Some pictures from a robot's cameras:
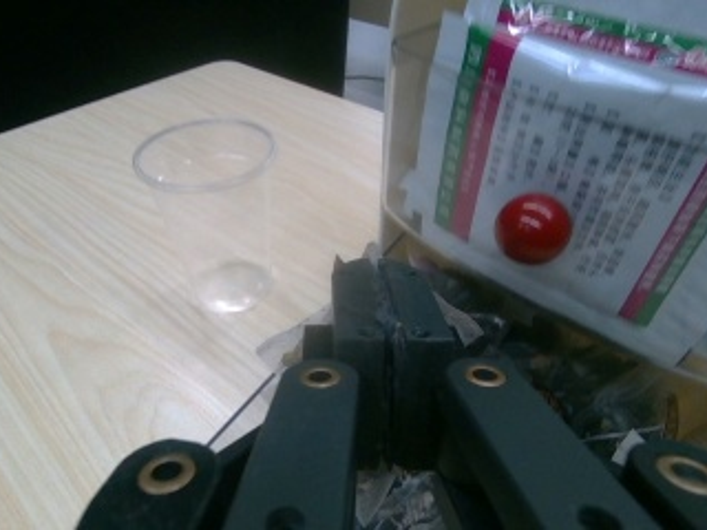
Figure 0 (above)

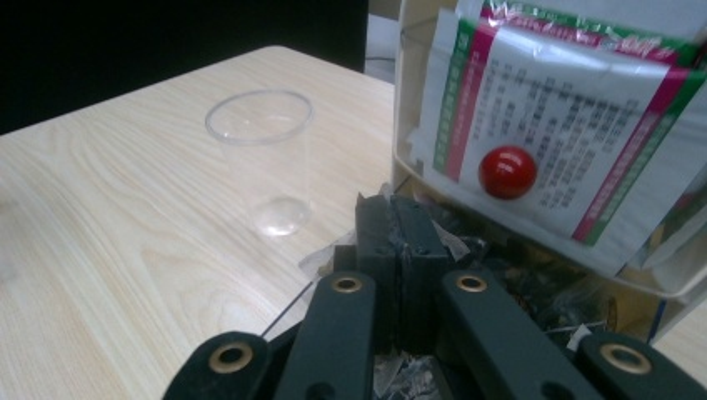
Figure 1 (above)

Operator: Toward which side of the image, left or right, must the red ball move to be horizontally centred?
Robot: left
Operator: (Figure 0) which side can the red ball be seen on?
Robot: right
